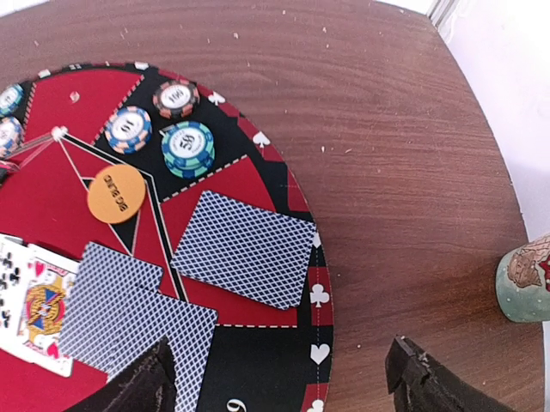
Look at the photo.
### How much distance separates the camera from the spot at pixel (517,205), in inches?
10.5

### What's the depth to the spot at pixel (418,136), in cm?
27.3

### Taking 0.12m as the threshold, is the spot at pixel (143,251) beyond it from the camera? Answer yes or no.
Yes.

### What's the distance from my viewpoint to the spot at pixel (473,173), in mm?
269

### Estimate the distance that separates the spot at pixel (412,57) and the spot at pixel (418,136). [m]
0.148

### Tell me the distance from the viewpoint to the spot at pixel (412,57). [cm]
33.3

